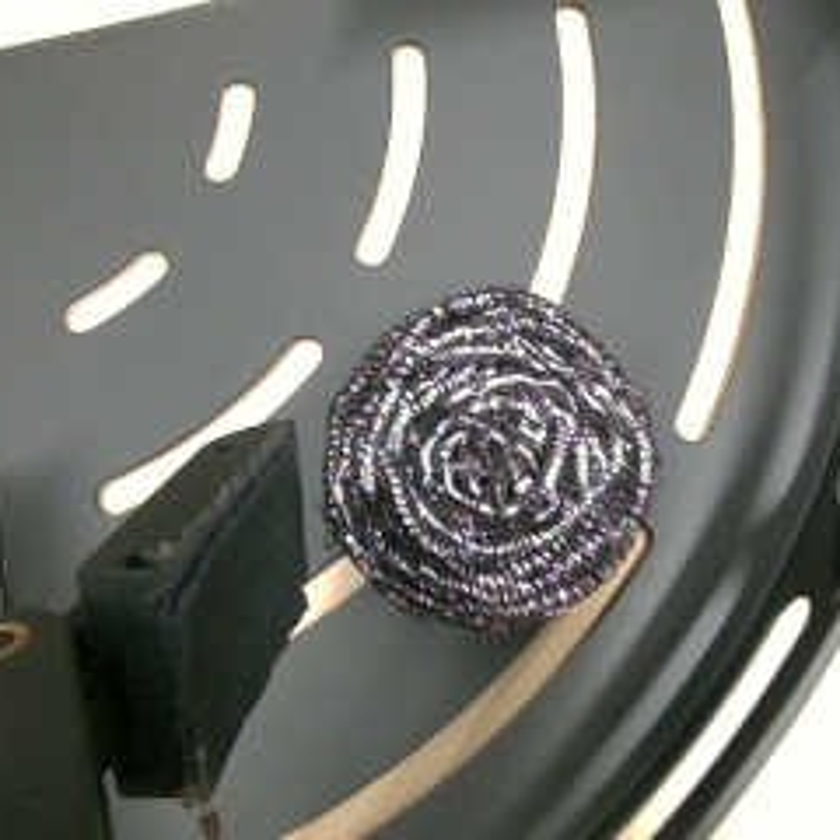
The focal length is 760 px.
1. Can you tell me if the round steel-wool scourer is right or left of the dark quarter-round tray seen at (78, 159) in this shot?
right
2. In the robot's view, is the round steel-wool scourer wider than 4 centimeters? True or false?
true
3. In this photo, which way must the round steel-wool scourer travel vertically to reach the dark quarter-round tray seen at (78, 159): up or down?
up
